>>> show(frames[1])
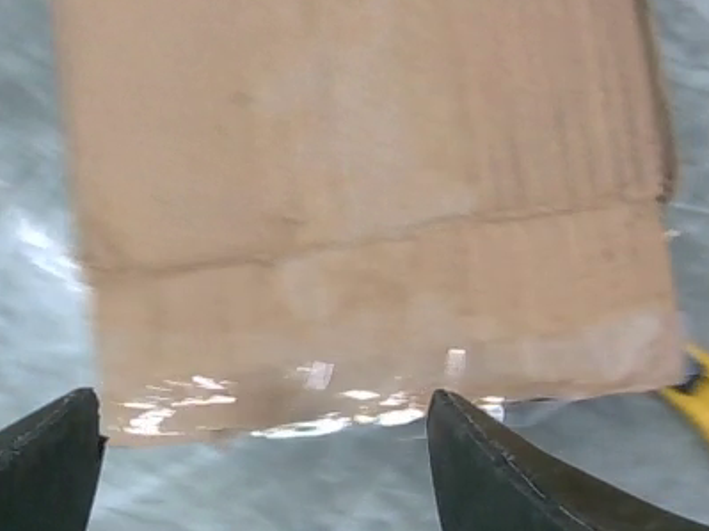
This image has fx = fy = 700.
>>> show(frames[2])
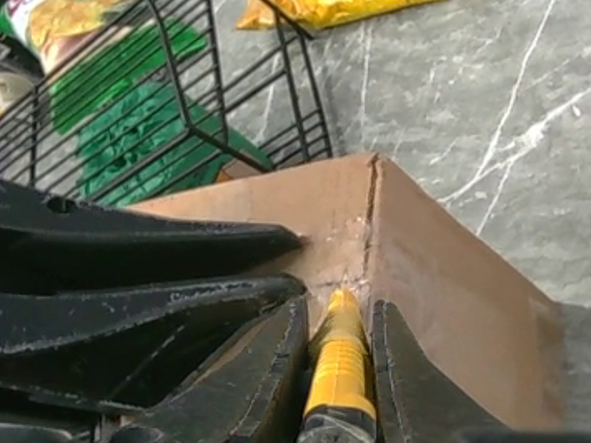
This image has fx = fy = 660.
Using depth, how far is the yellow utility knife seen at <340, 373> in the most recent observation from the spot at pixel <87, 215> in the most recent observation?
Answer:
The yellow utility knife seen at <340, 373> in the most recent observation and the spot at pixel <87, 215> in the most recent observation are 6.0 in apart.
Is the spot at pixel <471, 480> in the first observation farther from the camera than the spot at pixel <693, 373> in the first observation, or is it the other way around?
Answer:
Of the spot at pixel <471, 480> in the first observation and the spot at pixel <693, 373> in the first observation, the one with the larger depth is the spot at pixel <693, 373> in the first observation.
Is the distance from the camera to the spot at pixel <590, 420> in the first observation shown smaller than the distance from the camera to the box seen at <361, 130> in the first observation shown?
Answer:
no
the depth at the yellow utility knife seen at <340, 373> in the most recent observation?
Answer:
The range from the camera to the yellow utility knife seen at <340, 373> in the most recent observation is 4.1 in.
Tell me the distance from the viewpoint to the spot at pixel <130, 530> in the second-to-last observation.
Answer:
The camera sees the spot at pixel <130, 530> in the second-to-last observation at a depth of 11.7 in.
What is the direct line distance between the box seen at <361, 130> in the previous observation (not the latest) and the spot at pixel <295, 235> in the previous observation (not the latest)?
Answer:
The straight-line distance between the box seen at <361, 130> in the previous observation (not the latest) and the spot at pixel <295, 235> in the previous observation (not the latest) is 1.4 in.
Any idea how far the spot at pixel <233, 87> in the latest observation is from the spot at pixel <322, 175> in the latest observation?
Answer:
The estimated distance from the spot at pixel <322, 175> in the latest observation to the spot at pixel <233, 87> in the latest observation is 16.9 in.
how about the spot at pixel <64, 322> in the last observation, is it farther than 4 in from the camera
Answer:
yes
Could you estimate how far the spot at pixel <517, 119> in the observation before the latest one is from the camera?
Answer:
The spot at pixel <517, 119> in the observation before the latest one has a depth from the camera of 7.8 in.
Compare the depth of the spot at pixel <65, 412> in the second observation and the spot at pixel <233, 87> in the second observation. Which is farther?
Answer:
Measured from the camera, the farther of the spot at pixel <65, 412> in the second observation and the spot at pixel <233, 87> in the second observation is the spot at pixel <233, 87> in the second observation.
